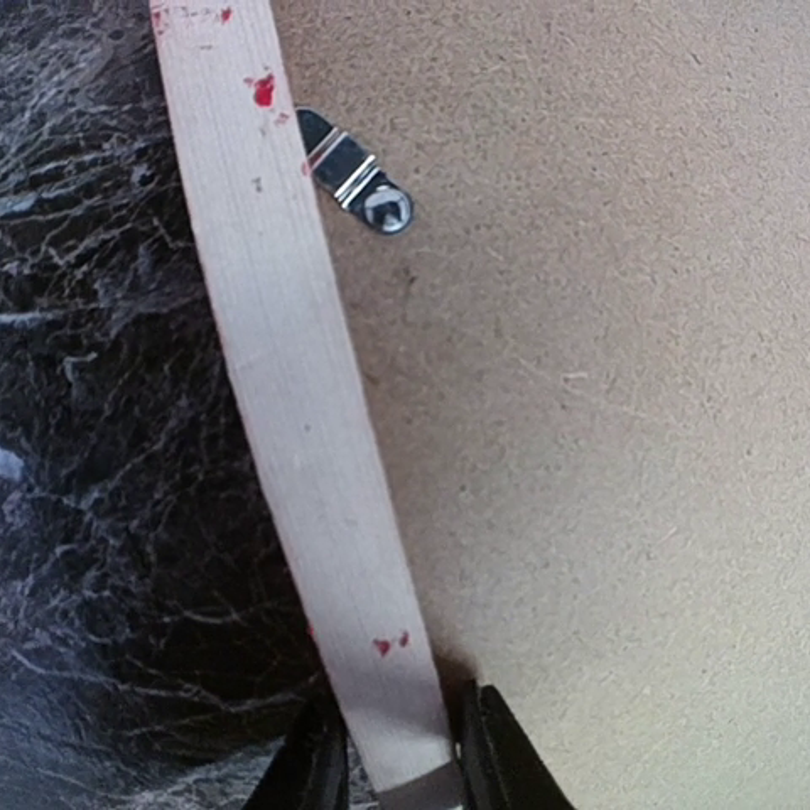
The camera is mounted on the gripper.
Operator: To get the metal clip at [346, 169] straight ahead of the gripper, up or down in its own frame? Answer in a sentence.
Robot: For pointing at the metal clip at [346, 169], the required vertical shift in the tool frame is up.
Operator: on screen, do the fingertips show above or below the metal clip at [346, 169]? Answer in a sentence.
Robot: In the picture, the fingertips are below the metal clip at [346, 169].
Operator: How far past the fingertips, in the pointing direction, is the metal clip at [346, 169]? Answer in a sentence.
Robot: In the pointing direction, the distance still to close between the jaws and the metal clip at [346, 169] is 2.5 cm.
